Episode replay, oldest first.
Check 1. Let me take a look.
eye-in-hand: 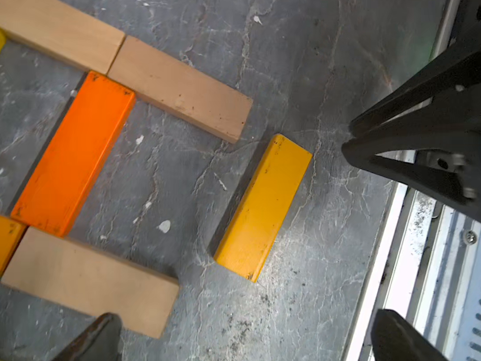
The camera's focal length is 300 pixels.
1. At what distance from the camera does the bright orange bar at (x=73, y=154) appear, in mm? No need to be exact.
175 mm.
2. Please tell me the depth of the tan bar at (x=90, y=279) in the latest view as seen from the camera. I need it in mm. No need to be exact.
172 mm.
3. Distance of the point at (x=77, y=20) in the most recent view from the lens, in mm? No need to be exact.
180 mm.
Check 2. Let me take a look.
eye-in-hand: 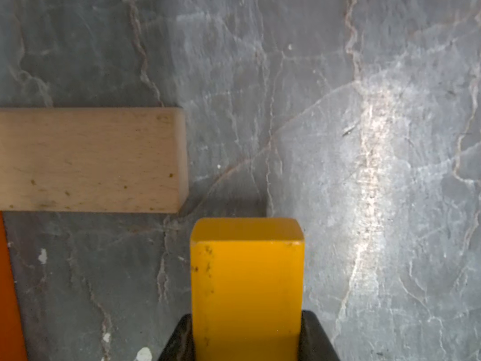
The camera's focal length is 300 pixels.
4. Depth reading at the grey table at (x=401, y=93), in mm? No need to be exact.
93 mm.
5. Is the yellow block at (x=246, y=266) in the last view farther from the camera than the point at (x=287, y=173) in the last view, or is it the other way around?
The point at (x=287, y=173) in the last view.
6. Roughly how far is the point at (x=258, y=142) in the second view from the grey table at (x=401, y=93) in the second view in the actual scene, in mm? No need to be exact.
48 mm.
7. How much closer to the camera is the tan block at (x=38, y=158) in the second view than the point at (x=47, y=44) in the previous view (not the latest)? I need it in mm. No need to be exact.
82 mm.
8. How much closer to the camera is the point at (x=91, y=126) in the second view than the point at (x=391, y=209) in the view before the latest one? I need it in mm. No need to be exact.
148 mm.
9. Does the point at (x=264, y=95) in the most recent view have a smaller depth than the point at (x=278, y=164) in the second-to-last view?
Yes.
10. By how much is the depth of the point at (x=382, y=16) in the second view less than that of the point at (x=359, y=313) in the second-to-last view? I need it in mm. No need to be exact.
137 mm.
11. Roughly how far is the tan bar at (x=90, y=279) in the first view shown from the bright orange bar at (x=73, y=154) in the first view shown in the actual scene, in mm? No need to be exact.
67 mm.
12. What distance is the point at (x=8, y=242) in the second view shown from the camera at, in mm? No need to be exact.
119 mm.
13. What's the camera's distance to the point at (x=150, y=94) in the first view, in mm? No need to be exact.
187 mm.
